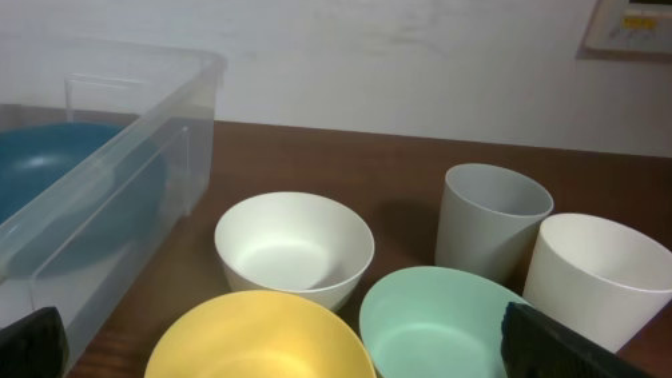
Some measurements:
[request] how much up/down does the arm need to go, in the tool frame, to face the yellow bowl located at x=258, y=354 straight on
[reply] down: 15.2 cm
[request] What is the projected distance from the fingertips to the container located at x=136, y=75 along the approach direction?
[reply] approx. 36.8 cm
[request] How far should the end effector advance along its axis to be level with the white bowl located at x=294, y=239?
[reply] approx. 25.0 cm
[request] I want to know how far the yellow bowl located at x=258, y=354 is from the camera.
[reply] approx. 27.9 cm
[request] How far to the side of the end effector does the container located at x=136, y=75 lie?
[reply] left: 14.2 cm
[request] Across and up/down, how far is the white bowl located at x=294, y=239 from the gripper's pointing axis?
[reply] right: 1.6 cm and down: 14.1 cm
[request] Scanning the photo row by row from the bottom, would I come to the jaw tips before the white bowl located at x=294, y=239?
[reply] yes
